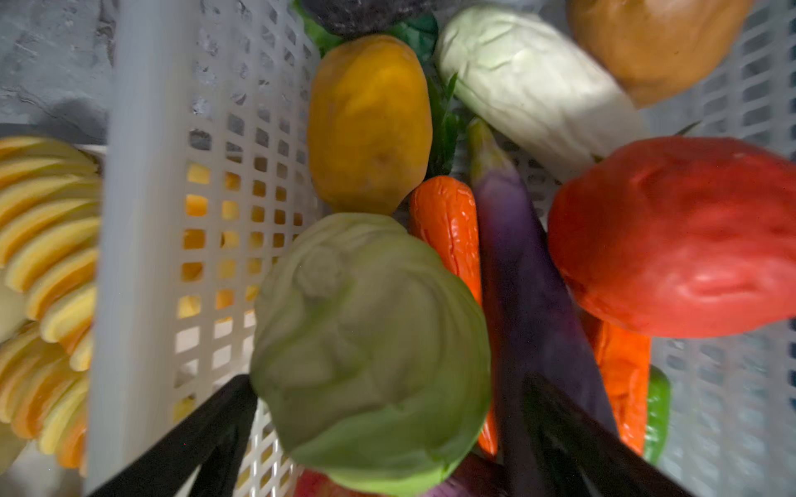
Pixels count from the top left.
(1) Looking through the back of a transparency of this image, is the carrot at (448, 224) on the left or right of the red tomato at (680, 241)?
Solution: right
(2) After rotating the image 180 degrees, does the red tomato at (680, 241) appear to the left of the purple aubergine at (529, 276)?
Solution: yes
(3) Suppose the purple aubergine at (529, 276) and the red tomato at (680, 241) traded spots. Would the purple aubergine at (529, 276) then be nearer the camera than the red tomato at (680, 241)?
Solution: yes
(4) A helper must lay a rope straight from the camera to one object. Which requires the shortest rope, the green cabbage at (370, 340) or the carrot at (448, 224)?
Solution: the green cabbage
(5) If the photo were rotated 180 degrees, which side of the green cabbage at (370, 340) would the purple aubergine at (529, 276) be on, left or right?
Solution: left
